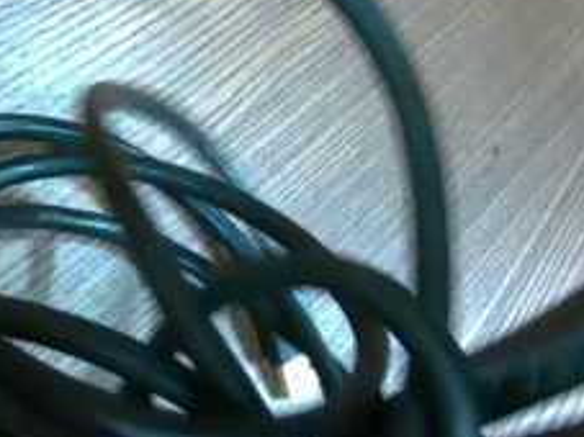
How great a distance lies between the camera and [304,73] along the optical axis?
0.868ft

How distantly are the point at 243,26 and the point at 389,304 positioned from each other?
14.6 cm

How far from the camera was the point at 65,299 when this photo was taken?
0.183 metres

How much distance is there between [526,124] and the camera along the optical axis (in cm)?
37.9

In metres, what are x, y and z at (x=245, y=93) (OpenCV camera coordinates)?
(-0.014, -0.036, 0.241)

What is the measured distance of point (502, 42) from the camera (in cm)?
37.5

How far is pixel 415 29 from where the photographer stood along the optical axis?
12.61 inches

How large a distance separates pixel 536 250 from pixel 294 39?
6.31 inches

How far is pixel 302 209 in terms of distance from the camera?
254 millimetres

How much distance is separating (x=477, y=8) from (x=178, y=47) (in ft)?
0.575

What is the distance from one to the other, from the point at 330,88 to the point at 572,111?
0.183 metres

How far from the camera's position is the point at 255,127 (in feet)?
0.799

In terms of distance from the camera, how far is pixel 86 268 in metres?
0.189

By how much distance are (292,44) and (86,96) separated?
0.279ft

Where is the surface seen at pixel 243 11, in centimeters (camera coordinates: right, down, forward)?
(-1.5, -6.0, 24.6)

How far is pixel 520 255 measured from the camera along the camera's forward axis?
0.359 meters

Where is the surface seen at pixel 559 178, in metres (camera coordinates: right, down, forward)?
(0.112, -0.017, 0.399)
